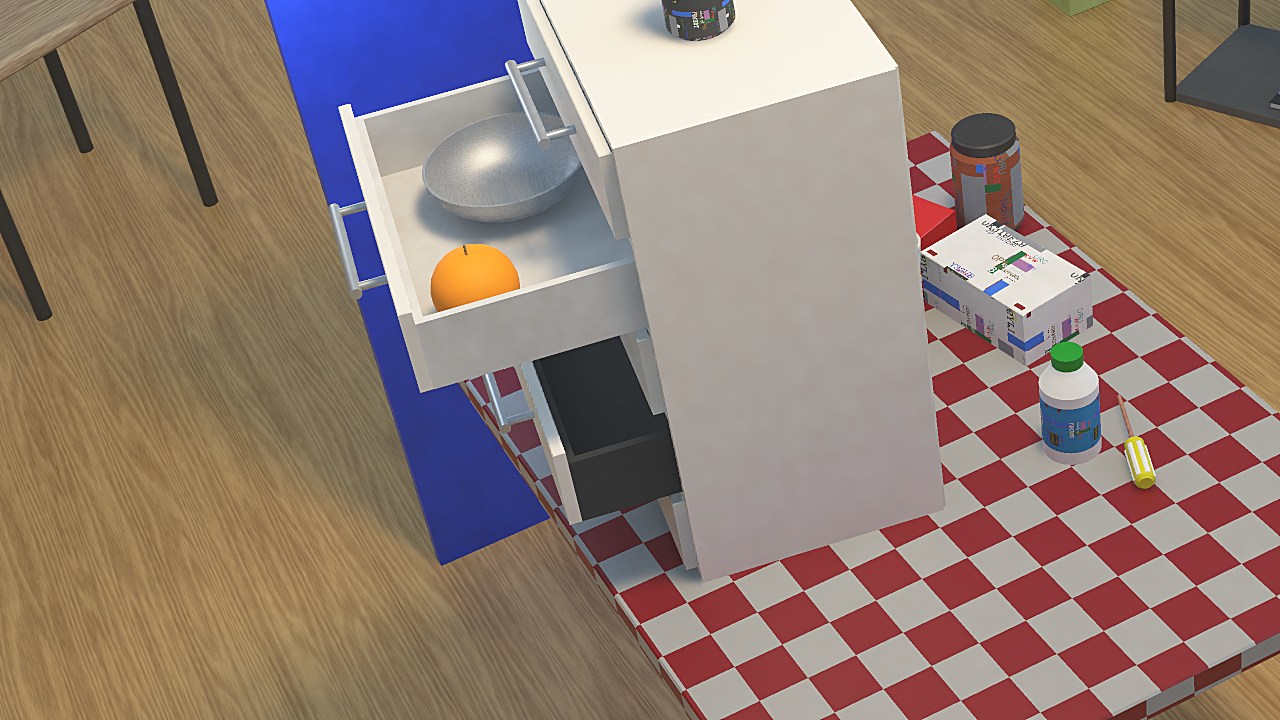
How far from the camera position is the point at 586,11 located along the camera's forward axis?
1941 millimetres

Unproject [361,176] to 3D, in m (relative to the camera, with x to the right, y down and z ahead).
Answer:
(-0.255, -0.168, 1.991)

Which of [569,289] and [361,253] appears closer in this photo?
[569,289]

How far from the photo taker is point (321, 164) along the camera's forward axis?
2.665 metres

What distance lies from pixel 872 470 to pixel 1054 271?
1.142ft

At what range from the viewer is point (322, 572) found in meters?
3.114

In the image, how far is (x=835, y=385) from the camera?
195.7 centimetres

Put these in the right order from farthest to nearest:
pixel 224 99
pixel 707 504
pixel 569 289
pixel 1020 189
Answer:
pixel 224 99
pixel 1020 189
pixel 707 504
pixel 569 289

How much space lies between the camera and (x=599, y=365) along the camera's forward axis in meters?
2.167

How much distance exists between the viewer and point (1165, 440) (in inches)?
82.84

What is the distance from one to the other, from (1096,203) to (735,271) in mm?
1772

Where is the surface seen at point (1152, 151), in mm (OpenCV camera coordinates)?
(842, -343, 3581)

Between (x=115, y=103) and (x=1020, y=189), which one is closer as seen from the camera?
(x=1020, y=189)

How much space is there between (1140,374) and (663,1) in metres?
0.665

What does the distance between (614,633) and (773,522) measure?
92.5cm

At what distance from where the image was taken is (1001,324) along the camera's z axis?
7.300ft

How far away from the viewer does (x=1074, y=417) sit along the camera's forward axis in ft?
6.764

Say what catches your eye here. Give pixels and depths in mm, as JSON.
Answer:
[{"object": "screwdriver", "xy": [1137, 456], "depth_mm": 2064}, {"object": "bowl", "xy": [501, 169], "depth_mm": 2108}]
